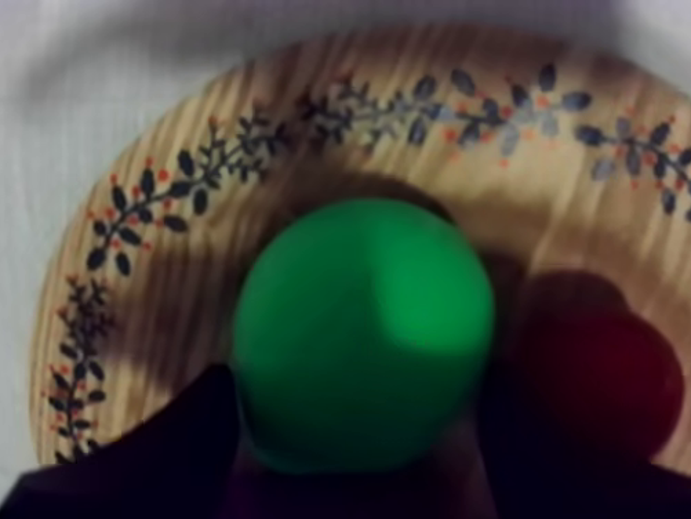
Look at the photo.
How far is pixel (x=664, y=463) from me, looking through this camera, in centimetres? 15.8
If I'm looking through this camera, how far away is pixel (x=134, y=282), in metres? 0.159
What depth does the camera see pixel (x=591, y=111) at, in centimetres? 13.0
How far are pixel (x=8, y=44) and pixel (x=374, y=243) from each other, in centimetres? 15.2
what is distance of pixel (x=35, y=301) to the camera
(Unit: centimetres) 17.2
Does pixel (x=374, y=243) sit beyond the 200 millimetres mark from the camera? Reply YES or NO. NO
